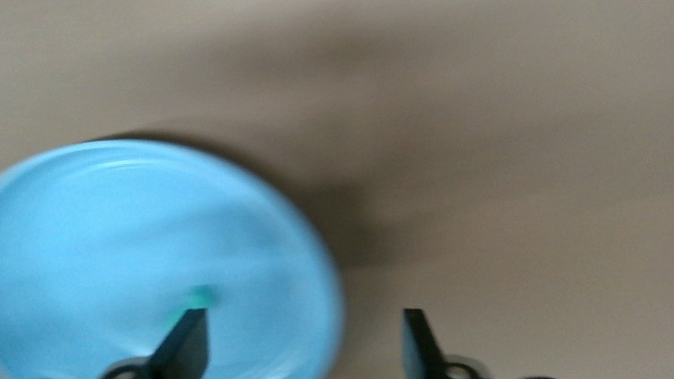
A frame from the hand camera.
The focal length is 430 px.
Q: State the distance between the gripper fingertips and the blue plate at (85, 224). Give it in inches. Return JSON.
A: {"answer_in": 5.6}
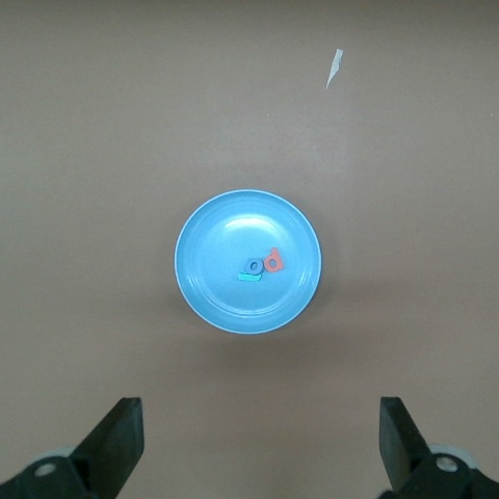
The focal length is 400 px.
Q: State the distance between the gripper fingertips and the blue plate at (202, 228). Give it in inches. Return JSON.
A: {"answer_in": 16.4}
